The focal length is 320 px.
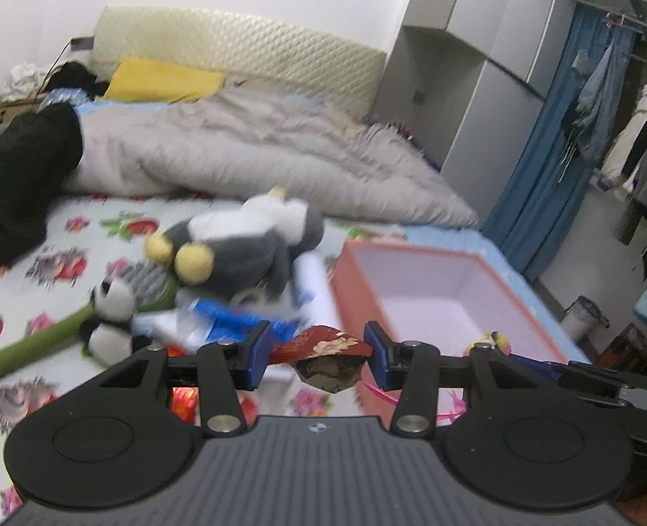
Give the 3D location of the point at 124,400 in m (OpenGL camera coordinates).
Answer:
(-0.047, -0.033, -0.060)

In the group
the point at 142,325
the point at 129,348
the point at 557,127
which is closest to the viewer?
the point at 129,348

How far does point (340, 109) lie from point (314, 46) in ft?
1.50

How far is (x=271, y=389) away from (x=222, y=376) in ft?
1.02

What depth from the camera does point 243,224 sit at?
0.46 meters

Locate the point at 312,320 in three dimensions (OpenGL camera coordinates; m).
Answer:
(-0.015, -0.080, -0.442)

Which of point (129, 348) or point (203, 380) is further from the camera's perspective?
point (129, 348)

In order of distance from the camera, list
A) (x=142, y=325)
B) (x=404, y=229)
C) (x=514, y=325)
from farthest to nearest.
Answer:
(x=404, y=229), (x=514, y=325), (x=142, y=325)

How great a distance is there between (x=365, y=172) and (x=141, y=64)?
4.705 feet

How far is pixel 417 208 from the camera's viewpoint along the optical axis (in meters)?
0.89

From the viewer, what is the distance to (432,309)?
0.62 meters

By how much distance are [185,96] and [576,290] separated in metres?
2.82

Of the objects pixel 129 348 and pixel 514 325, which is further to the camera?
pixel 514 325

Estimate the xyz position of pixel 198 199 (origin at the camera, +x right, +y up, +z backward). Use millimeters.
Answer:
(-286, 145, -686)

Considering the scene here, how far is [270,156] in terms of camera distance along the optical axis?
0.73 meters

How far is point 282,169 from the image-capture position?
72.1cm

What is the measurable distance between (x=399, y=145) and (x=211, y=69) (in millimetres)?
1193

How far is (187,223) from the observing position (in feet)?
1.54

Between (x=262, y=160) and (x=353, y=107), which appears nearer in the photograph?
(x=262, y=160)

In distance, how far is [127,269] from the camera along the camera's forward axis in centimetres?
39.9

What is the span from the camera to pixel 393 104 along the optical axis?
2.02 metres

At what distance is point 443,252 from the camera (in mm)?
581

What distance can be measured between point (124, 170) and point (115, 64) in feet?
4.57
